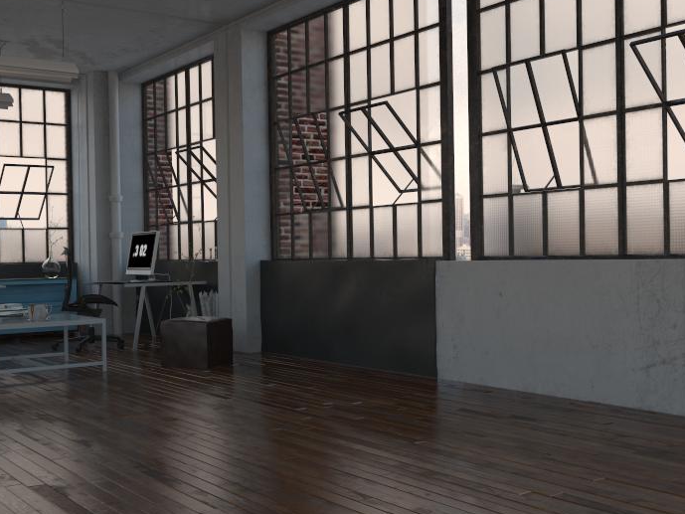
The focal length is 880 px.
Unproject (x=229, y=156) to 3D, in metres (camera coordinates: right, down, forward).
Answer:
(-1.14, -1.01, 8.82)

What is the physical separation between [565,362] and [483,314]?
77cm

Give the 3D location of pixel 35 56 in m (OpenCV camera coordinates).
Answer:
(-3.49, -2.28, 9.96)

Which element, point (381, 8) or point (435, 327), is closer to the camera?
point (435, 327)

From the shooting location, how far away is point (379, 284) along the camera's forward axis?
7.19m

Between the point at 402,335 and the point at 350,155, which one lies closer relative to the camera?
the point at 402,335

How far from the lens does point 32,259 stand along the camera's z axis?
36.7ft

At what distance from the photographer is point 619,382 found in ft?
17.6

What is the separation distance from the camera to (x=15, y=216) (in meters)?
11.4

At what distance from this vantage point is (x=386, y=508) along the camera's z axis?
328 cm

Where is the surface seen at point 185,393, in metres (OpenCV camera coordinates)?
(-1.10, 0.95, 6.12)

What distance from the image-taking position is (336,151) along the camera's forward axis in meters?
7.90

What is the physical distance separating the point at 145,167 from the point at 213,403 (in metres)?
6.12

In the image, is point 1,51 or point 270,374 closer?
point 270,374

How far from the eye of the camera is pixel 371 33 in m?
7.47

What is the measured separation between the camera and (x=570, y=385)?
5661 millimetres

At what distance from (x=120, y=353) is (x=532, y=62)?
5.03 metres

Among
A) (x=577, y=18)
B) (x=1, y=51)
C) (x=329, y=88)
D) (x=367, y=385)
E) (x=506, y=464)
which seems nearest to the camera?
(x=506, y=464)

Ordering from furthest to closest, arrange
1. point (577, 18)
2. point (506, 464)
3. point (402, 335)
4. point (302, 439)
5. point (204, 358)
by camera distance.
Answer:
point (204, 358) → point (402, 335) → point (577, 18) → point (302, 439) → point (506, 464)

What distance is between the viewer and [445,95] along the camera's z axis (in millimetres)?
6708

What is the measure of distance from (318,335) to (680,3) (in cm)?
410

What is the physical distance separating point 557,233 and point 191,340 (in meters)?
3.27

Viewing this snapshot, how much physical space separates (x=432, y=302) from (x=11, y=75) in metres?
4.17
